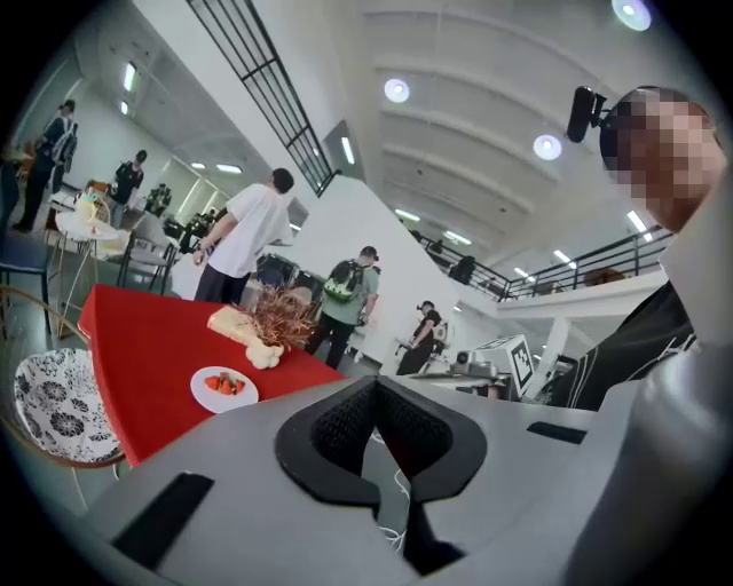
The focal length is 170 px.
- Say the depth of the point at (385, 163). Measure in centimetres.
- 561.0 cm.
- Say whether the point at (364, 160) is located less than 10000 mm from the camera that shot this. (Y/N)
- Y.
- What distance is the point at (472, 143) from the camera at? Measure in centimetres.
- 353.7 cm.
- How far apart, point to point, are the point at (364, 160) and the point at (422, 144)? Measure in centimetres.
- 188.9 cm.
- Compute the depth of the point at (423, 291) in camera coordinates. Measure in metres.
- 3.461 m.
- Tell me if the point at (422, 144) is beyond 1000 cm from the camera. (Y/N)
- N.
